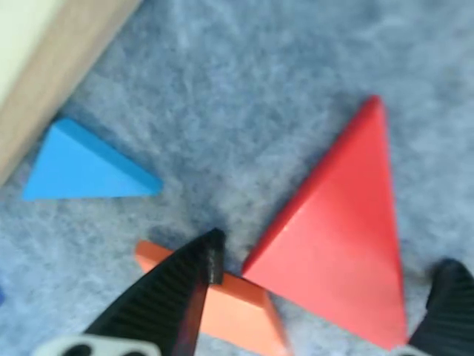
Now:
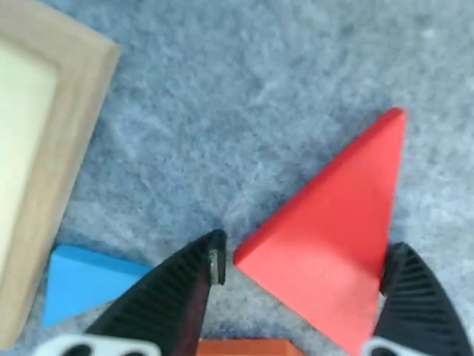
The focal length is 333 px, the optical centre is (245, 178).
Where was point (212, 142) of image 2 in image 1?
[283, 66]
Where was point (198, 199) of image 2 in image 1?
[238, 126]
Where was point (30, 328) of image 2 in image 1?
[7, 193]
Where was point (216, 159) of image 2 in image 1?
[279, 88]
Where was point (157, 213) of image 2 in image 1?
[185, 124]
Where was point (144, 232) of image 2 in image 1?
[163, 139]
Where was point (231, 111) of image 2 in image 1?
[323, 36]
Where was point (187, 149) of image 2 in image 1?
[250, 62]
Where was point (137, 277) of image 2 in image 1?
[140, 184]
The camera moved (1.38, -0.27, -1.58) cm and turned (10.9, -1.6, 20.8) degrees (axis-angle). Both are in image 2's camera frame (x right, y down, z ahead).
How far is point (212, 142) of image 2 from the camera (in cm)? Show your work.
Same point in image 1: (283, 66)
Lens distortion: small
With the camera's turn undone = (283, 66) rotated by (-10.9, 1.6, -20.8) degrees = (261, 124)
Disparity in x = 261 − 212 = 49 px
Pixels from centre = 261 − 245 = 16 px
Depth = (focal length × move right − pixels from centre × move ahead) / disparity = (333 × 1.38 − 16 × (-1.58)) / 49 = (459.54 − (-25.28)) / 49 = 484.82 / 49 = 9.9 cm
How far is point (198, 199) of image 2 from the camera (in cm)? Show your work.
Same point in image 1: (238, 126)
Lens distortion: small
With the camera's turn undone = (238, 126) rotated by (-10.9, 1.6, -20.8) degrees = (241, 193)
Disparity in x = 241 − 198 = 43 px
Pixels from centre = 241 − 245 = -4 px
Depth = (focal length × move right − pixels from centre × move ahead) / disparity = (333 × 1.38 − (-4) × (-1.58)) / 43 = (459.54 − 6.32) / 43 = 453.22 / 43 = 10.5 cm
